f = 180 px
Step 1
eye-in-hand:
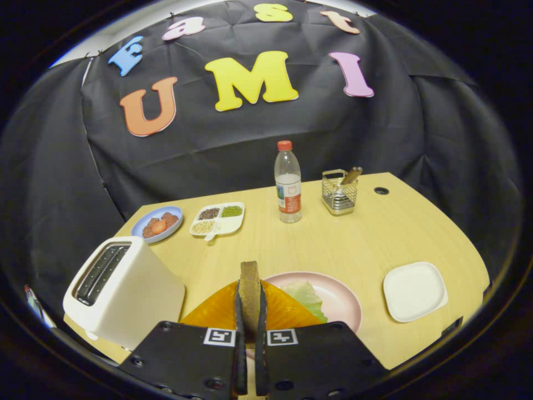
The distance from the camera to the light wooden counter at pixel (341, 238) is 39.2 centimeters.
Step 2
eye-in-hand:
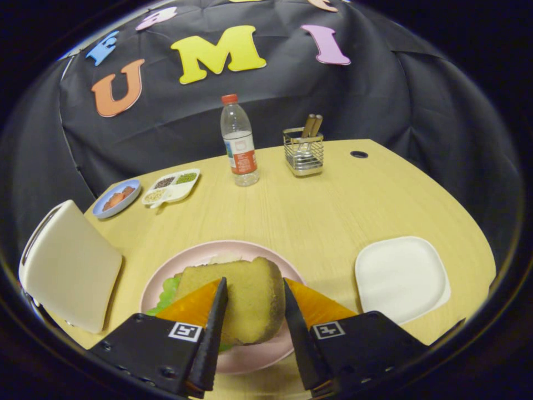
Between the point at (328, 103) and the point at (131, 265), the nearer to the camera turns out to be the point at (131, 265).
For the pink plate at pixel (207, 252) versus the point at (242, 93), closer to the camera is the pink plate at pixel (207, 252).
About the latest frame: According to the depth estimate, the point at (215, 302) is 9.8 centimeters from the camera.
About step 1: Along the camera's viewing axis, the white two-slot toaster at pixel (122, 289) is 13.4 centimeters out.
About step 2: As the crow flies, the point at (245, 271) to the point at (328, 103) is 80.4 centimeters.
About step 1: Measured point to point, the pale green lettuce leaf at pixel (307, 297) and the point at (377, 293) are 13.9 centimeters apart.
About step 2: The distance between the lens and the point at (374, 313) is 6.3 centimeters.
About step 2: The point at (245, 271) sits 15.2 centimeters from the camera.
